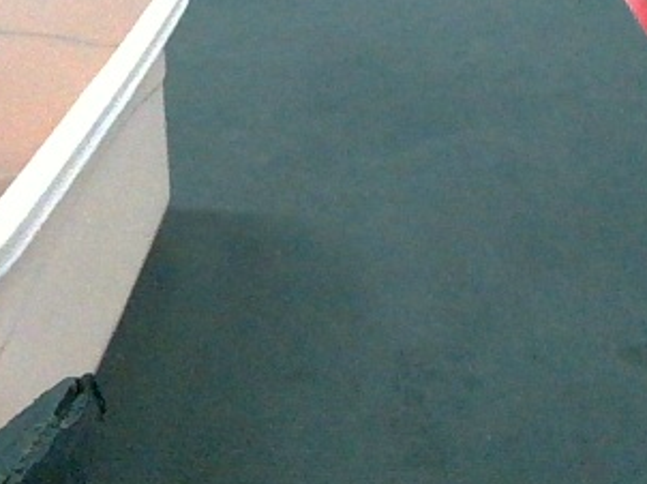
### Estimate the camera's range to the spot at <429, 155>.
61.3 centimetres

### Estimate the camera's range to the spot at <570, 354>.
42.8 centimetres

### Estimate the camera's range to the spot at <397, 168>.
59.8 centimetres

